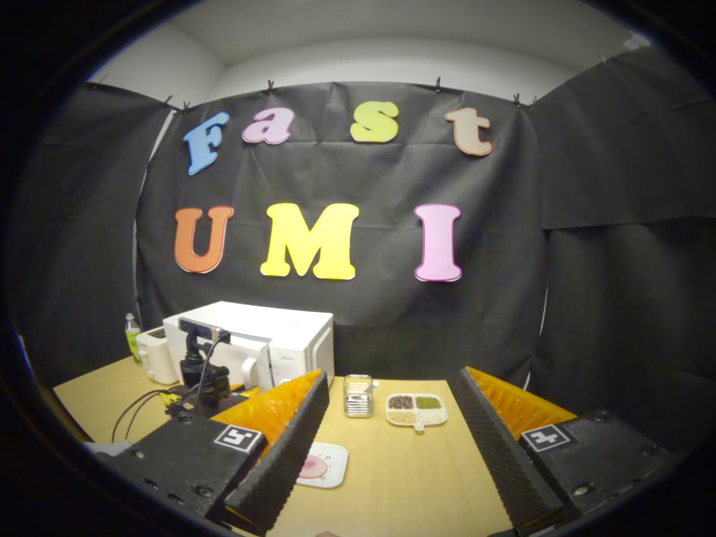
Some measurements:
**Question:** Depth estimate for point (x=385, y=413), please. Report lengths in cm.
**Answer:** 59.8cm

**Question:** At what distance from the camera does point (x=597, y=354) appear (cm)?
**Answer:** 49.1cm

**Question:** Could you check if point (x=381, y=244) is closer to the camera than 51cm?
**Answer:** no

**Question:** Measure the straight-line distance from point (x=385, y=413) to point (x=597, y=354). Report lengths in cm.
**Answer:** 68.0cm

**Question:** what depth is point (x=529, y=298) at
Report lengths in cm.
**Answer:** 83.7cm

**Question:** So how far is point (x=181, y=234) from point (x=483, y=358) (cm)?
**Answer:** 139.2cm

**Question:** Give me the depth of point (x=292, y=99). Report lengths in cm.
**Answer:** 94.7cm

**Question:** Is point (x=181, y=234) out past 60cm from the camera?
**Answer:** yes

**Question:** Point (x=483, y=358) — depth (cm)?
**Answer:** 87.4cm

